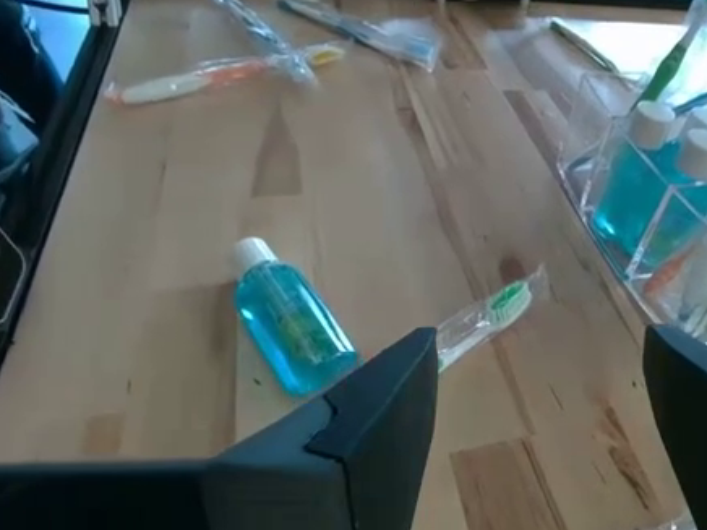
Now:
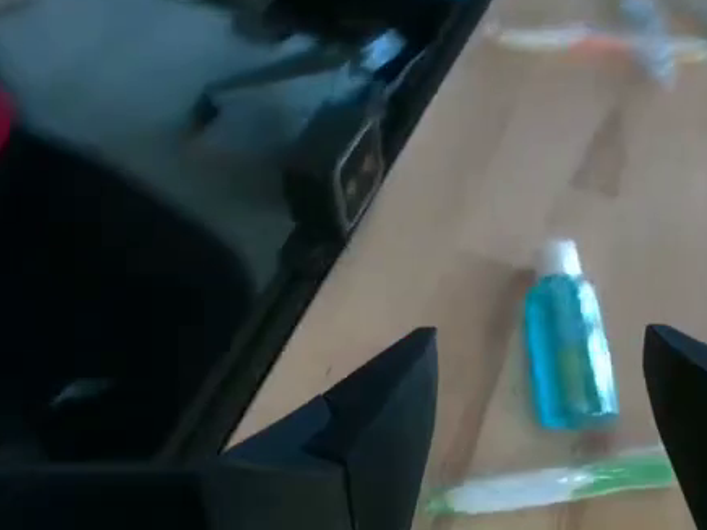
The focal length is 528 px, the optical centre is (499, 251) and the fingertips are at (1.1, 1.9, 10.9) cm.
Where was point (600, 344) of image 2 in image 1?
[316, 302]
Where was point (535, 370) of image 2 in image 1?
[266, 352]
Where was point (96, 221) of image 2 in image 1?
out of view
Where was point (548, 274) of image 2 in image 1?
[247, 271]
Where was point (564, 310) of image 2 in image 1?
[273, 291]
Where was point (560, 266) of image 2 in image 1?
[254, 259]
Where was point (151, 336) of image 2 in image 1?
out of view
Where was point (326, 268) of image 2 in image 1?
out of view
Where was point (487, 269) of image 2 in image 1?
[190, 295]
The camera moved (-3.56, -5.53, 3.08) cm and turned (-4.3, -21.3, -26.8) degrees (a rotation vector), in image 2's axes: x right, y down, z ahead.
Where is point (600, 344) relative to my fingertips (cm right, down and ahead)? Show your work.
Same point in image 1: (316, 302)
Lens distortion: small
With the camera's turn undone = (316, 302) rotated by (4.3, 21.3, 26.8) degrees = (518, 222)
Disparity in y = 222 - 344 = -122 px
Pixels from centre = 222 - 251 = -29 px
Depth = (focal length × move down - pixels from centre × move ahead) / disparity = (528 × (-5.53) - (-29) × 3.08) / (-122) = (-2919.84 - (-89.32)) / (-122) = -2830.52 / (-122) = 23.2 cm
Right of the camera = (x - centre x) × depth / focal length = (600 - 499) × 23.2 / 528 = 4.4 cm
Down from the camera = (y - centre y) × depth / focal length = (344 - 251) × 23.2 / 528 = 4.1 cm
From the fingertips = (right, down, depth) - fingertips = (4.4, 4.1, 23.2) - (1.1, 1.9, 10.9) = (3.3, 2.2, 12.3) cm
Would closing now pinch that exact spot? no
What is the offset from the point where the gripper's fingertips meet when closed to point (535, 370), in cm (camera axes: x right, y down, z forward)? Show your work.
Same point in image 1: (266, 352)
Lens distortion: small
With the camera's turn undone = (266, 352) rotated by (4.3, 21.3, 26.8) degrees = (461, 243)
Disparity in y = 243 - 370 = -127 px
Pixels from centre = 243 - 251 = -8 px
Depth = (focal length × move down - pixels from centre × move ahead) / disparity = (528 × (-5.53) - (-8) × 3.08) / (-127) = (-2919.84 - (-24.64)) / (-127) = -2895.2 / (-127) = 22.8 cm
Right of the camera = (x - centre x) × depth / focal length = (535 - 499) × 22.8 / 528 = 1.6 cm
Down from the camera = (y - centre y) × depth / focal length = (370 - 251) × 22.8 / 528 = 5.1 cm
From the fingertips = (right, down, depth) - fingertips = (1.6, 5.1, 22.8) - (1.1, 1.9, 10.9) = (0.5, 3.2, 11.9) cm
Would closing now pinch that exact spot? no
